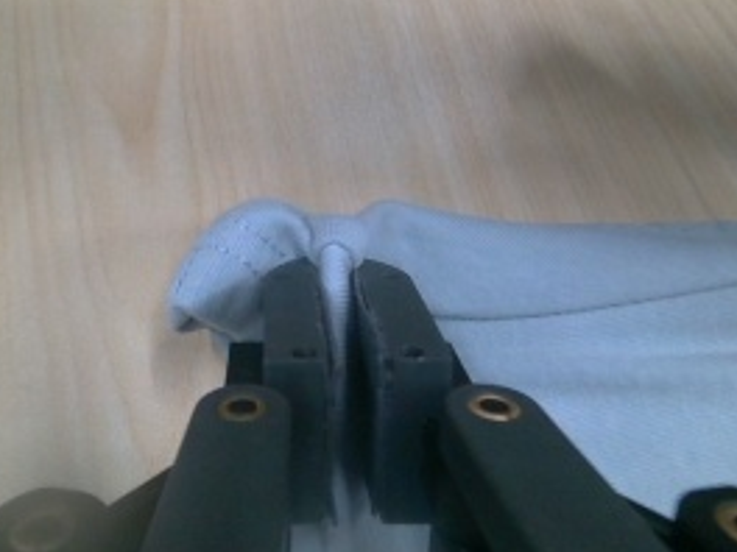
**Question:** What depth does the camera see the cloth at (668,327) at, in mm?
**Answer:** ~103 mm.

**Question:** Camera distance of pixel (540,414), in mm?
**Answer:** ~71 mm.

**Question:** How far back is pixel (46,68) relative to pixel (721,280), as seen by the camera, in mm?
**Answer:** ~29 mm.

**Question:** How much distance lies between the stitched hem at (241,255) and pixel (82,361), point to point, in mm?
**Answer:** ~39 mm.

